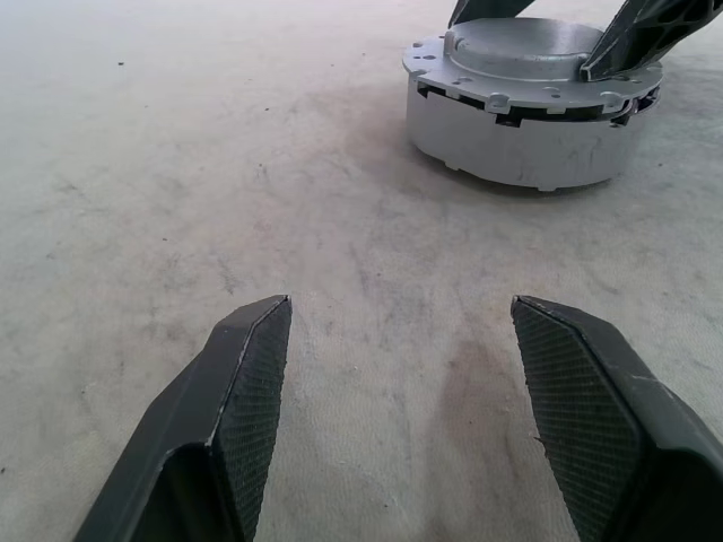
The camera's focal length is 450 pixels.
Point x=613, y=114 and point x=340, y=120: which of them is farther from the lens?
point x=340, y=120
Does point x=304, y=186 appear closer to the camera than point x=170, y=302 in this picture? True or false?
false
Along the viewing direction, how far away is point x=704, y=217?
14.5 cm
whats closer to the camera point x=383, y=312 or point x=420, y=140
point x=383, y=312
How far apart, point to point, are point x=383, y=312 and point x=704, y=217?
11.7 cm
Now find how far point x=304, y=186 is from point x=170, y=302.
6.5 cm
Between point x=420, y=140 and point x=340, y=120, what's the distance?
4.8 cm
